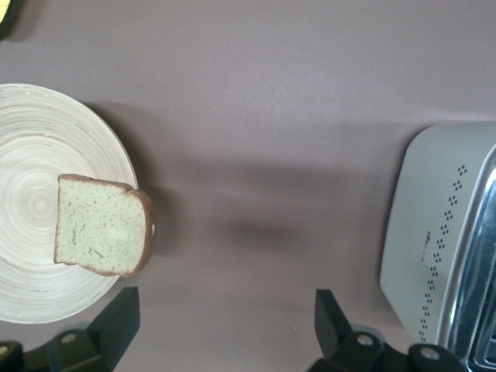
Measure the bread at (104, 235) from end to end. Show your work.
Actual span ≈ 13.4 cm
Edges: (102, 275), (107, 181)
Apparent span = sqrt((107 - 102)^2 + (275 - 181)^2) = 94 px
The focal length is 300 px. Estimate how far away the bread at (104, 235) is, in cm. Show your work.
Depth = focal length * actual span / apparent span = 300 * 13.4 / 94 = 42.8 cm
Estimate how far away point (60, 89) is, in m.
0.428
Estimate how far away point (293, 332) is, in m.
0.454
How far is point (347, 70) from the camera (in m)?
0.379
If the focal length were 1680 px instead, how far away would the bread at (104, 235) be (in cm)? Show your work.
Depth = focal length * actual span / apparent span = 1680 * 13.4 / 94 = 239.5 cm
